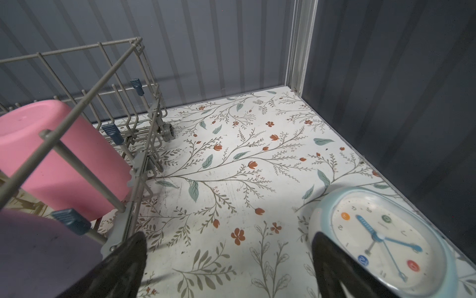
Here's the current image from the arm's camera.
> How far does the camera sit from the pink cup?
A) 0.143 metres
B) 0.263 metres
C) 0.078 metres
A) 0.143 metres
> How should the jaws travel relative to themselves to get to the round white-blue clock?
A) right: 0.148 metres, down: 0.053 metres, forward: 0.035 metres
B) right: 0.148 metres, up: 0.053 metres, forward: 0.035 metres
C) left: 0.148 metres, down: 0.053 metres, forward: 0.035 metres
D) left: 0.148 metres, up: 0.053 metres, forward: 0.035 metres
A) right: 0.148 metres, down: 0.053 metres, forward: 0.035 metres
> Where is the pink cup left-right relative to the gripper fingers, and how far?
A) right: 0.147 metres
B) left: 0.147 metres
B) left: 0.147 metres
